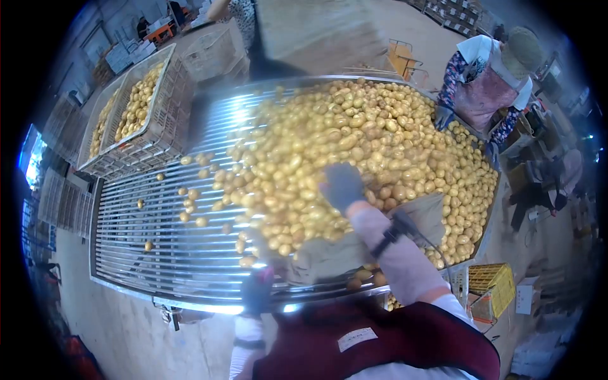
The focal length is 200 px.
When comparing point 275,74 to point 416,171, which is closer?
point 416,171

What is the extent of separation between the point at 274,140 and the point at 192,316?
943 millimetres

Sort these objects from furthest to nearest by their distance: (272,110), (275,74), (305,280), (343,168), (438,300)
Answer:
(275,74)
(272,110)
(305,280)
(343,168)
(438,300)

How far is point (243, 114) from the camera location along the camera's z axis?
2.524ft

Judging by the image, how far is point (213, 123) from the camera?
775mm

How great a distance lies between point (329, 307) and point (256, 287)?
210 millimetres

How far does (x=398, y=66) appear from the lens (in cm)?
106.0

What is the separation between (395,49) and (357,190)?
1.464 meters

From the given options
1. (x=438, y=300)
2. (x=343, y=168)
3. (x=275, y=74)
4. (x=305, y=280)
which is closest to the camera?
(x=438, y=300)

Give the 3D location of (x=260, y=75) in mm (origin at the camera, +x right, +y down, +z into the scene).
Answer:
(-355, -783, 1069)

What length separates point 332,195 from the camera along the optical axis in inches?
17.44

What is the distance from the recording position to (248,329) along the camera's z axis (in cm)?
33.4

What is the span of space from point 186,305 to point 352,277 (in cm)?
57.0

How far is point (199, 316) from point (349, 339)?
0.946m

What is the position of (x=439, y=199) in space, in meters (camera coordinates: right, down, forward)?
(0.389, 0.014, 0.517)

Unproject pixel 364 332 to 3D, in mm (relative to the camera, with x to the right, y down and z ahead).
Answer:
(83, 229, 257)

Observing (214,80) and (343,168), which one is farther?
(214,80)

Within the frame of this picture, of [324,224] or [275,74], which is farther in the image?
[275,74]

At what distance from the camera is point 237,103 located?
82.5 centimetres

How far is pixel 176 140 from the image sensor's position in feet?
2.097

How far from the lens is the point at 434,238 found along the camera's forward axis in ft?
1.723

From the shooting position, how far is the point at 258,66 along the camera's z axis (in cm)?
101.1

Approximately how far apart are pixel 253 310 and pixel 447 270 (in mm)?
630
